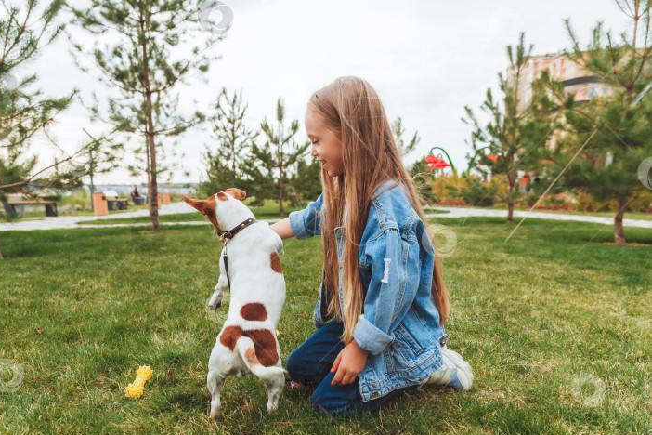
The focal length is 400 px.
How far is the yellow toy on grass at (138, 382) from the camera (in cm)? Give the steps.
Endpoints: (147, 366), (130, 399)
Physical span ≈ 19.4 cm
Span in the image = sqrt((147 - 130)^2 + (399 - 366)^2) = 37 px
Depth = focal length * physical span / span in the image = 400 * 19.4 / 37 = 209.7 cm
